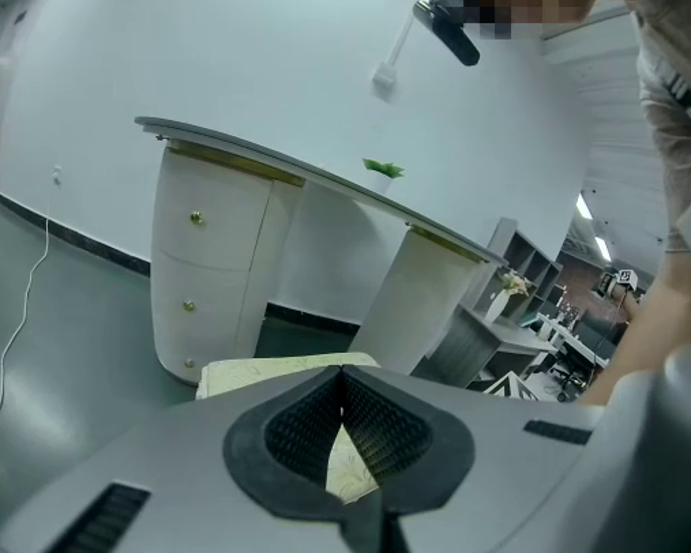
camera-to-white counter at 225,263 distance:
42.9 centimetres
depth at the seat at 267,372:
31.1 centimetres
nearest to cam (the surface at 327,425|the surface at 473,251):
the surface at 327,425
nearer item, the surface at 250,240 vs the surface at 374,166:
the surface at 250,240
Euclidean the surface at 473,251–the white counter at 225,263:
62.7 centimetres
depth reading for the surface at 308,278:
102.3 centimetres
the surface at 424,147 distance from viewpoint:
86.2 centimetres
